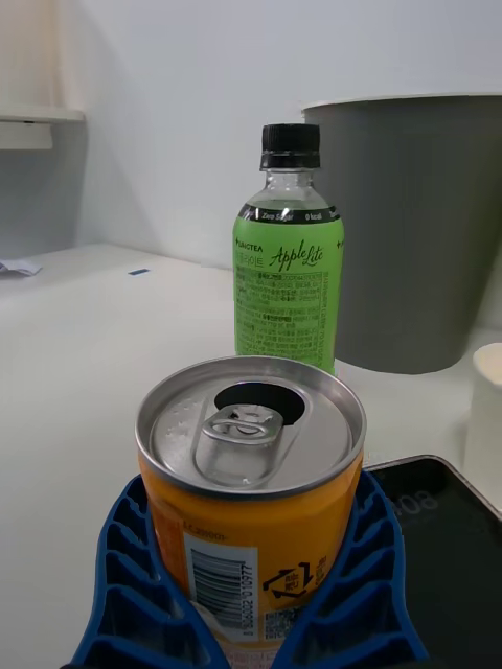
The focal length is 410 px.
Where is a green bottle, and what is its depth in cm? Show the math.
Pixel: (288, 256)
Endpoints: (233, 241), (342, 249)
Span in pixels = √((342 − 233)² + (249 − 241)²) = 109 px
Real span ≈ 5.8 cm
Depth = focal length × real span ÷ span in pixels = 410 × 5.8 ÷ 109 = 21.8 cm
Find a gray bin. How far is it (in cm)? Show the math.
Pixel: (420, 205)
Endpoints: (402, 98), (410, 372)
Span in pixels = √((410 − 402)² + (372 − 98)²) = 274 px
Real span ≈ 22.9 cm
Depth = focal length × real span ÷ span in pixels = 410 × 22.9 ÷ 274 = 34.3 cm
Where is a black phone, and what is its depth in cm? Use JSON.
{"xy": [452, 545], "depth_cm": 17.7}
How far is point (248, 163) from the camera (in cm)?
61.4
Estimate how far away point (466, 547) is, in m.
0.176
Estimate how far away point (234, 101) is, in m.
0.595
